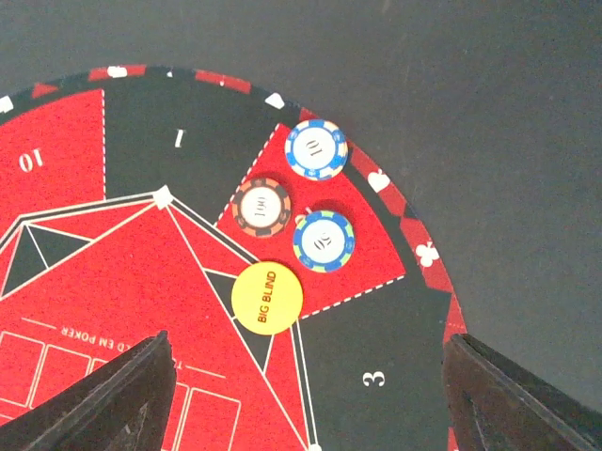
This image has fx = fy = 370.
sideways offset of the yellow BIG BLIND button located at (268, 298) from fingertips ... 0.024 m left
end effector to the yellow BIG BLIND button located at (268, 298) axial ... 0.130 m
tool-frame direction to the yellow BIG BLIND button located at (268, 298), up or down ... down
